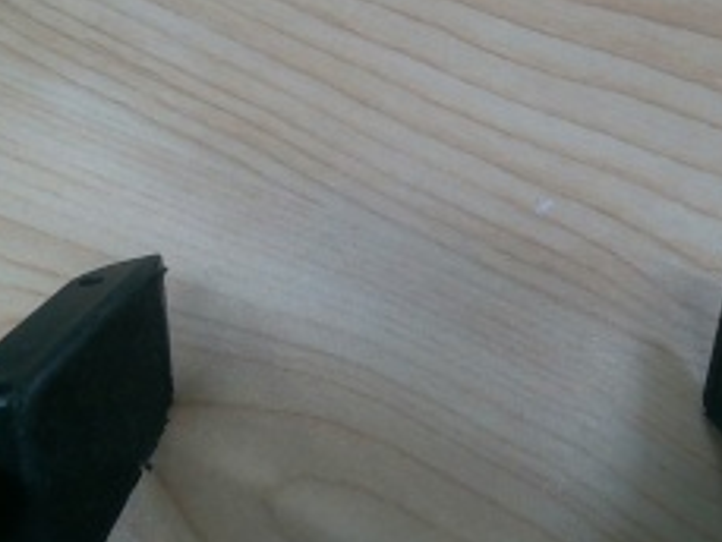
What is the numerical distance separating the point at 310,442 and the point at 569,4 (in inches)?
4.05

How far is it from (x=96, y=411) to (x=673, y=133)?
10.8 centimetres

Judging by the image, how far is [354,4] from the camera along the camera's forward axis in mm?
142

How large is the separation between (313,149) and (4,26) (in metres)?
0.072

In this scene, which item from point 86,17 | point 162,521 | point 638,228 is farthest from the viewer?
point 86,17

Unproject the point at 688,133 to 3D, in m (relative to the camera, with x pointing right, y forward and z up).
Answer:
(0.060, 0.125, 0.025)

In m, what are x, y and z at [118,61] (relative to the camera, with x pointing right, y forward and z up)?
(-0.048, 0.136, 0.042)

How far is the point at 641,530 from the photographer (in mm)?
94

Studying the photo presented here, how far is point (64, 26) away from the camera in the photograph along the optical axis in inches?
5.53

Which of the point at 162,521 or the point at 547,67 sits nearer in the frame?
the point at 162,521

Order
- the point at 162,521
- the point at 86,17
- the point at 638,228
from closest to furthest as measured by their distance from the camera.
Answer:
the point at 162,521
the point at 638,228
the point at 86,17

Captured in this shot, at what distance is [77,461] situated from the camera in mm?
68

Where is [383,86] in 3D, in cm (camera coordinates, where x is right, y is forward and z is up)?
(0.4, 13.1, 3.5)

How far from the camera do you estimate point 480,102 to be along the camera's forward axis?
129 millimetres

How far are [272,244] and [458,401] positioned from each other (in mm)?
40

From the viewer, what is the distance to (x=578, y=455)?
9.9 cm

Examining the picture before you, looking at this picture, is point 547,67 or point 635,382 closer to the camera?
point 635,382

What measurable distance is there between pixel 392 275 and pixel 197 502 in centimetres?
4.6

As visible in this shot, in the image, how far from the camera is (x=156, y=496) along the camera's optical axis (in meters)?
0.097

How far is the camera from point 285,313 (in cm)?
11.0

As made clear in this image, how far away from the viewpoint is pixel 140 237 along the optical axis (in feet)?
0.384

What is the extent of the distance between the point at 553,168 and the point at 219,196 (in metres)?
0.060

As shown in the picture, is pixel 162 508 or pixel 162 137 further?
pixel 162 137
